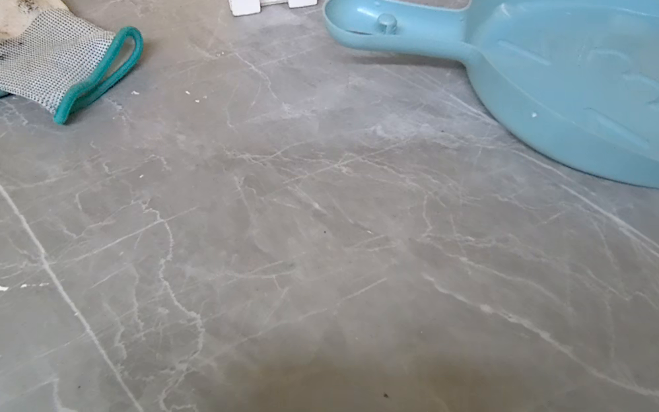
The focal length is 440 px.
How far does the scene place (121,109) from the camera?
0.230 metres

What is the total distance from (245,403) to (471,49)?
0.605 ft

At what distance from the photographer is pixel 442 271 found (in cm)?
18.9

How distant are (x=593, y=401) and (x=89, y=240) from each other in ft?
0.658

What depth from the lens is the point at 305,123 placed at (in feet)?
0.761

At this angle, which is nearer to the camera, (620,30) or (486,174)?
(486,174)

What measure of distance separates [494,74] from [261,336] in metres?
0.158

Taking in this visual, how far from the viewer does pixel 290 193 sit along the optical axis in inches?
8.11

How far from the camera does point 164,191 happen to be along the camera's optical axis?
0.661 ft

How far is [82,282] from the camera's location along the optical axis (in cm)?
17.3

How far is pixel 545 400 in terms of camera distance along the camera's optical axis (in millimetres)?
164

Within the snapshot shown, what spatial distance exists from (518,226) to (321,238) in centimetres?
8.5

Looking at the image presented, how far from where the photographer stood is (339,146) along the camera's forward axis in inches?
8.84

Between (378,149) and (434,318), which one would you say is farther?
(378,149)

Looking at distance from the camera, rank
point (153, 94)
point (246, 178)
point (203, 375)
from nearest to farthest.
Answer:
point (203, 375), point (246, 178), point (153, 94)

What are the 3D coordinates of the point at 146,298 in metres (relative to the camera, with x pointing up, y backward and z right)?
(-0.034, -0.172, -0.073)

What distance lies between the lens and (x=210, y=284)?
0.177 metres

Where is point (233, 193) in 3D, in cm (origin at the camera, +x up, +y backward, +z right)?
(0.6, -20.4, -4.5)

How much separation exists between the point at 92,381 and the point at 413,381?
0.114 m

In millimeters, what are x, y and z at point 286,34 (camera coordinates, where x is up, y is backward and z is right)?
(101, -276, -28)

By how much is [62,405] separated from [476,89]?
0.226 metres

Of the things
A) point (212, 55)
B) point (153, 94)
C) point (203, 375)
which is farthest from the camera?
point (212, 55)

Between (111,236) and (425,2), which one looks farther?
(425,2)
